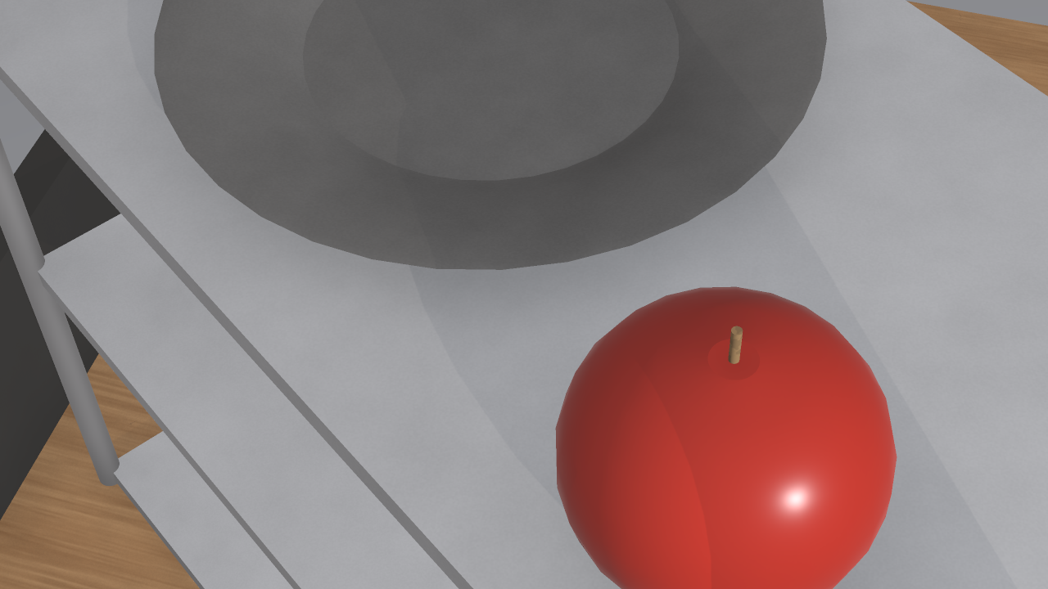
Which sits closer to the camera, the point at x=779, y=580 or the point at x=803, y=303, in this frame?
The point at x=779, y=580.

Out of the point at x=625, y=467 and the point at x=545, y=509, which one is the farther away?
The point at x=545, y=509.

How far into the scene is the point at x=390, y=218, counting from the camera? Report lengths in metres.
About 0.491 meters.

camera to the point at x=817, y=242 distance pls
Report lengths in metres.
About 0.497 meters.

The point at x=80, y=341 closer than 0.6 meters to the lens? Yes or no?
No.

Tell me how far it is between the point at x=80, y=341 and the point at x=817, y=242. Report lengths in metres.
About 0.457 meters.

